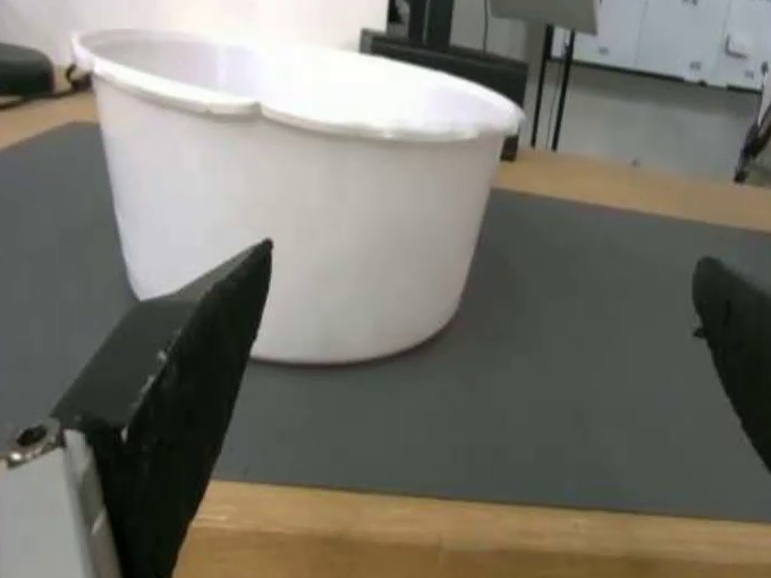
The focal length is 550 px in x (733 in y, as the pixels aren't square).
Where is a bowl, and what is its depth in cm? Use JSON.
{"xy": [291, 194], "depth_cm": 22.7}
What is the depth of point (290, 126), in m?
0.215
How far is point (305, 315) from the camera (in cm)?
25.4
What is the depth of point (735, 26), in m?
2.991
